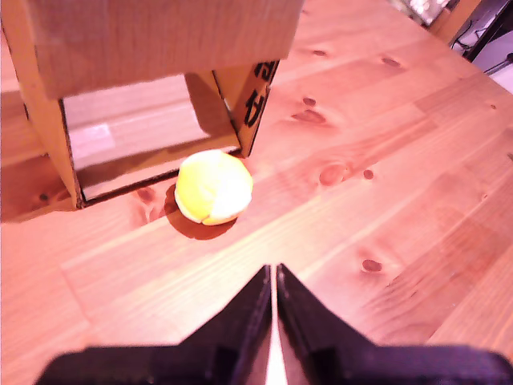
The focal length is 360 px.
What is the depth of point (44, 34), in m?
0.153
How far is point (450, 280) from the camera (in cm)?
30.7
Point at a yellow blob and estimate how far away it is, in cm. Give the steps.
Pixel: (214, 184)
Endpoints: (175, 187), (252, 187)
Size in pixels = 252 − 175 = 77 px
Physical size ≈ 5.5 cm
Depth = focal length × physical size / size in pixels = 360 × 5.5 / 77 = 25.7 cm
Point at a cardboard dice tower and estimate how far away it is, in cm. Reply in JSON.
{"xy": [182, 68], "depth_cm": 20.9}
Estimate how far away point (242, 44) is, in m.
0.221
